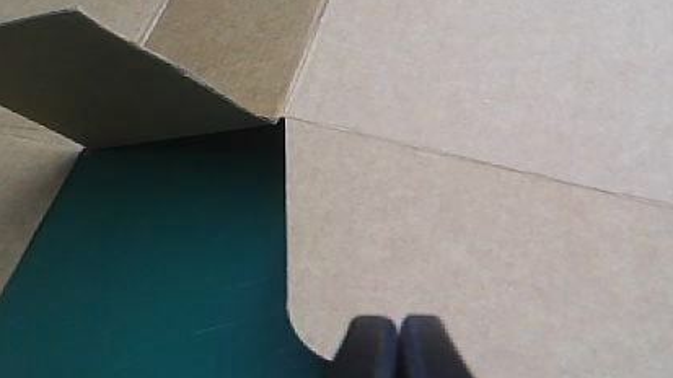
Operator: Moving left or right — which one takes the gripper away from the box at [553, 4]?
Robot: Left.
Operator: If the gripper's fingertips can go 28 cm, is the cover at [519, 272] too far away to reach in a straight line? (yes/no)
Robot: No.
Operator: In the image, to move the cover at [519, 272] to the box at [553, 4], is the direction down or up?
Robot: Up.
